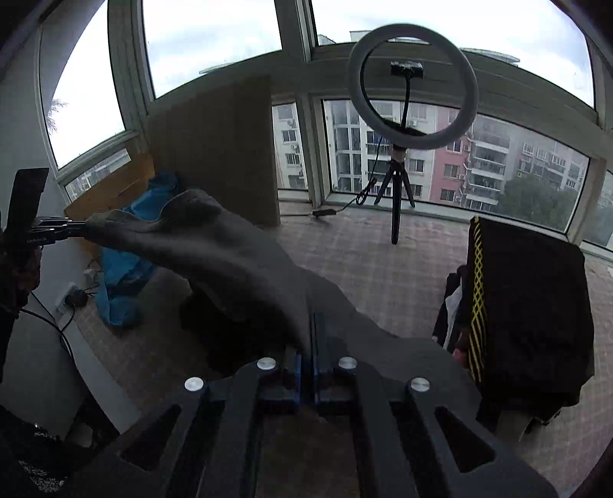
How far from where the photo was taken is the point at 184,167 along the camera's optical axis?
68.0 cm

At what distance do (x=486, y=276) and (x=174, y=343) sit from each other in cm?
50.8

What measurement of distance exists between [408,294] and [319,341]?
0.35m

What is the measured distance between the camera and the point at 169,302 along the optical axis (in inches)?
17.63

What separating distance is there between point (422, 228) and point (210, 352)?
0.54 m

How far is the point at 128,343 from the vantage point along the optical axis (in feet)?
1.20

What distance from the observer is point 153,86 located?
0.60 metres

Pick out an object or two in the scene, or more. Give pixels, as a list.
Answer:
- grey T-shirt (230, 253)
- power strip (73, 297)
- tripod (396, 185)

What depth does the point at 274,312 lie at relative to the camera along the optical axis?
0.11m

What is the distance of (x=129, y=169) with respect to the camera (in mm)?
670

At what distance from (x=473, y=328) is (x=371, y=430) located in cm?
23.4

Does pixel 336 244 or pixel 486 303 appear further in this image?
pixel 336 244

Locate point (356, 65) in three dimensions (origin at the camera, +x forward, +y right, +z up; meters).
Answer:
(0.337, 0.096, 0.375)

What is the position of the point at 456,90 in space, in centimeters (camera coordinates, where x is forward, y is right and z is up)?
(31.0, 30.0, 33.6)

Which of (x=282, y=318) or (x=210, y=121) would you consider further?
(x=210, y=121)

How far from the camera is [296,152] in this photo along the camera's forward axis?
2.155 ft

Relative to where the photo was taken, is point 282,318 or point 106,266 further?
point 106,266

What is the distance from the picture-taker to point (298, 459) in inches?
8.32
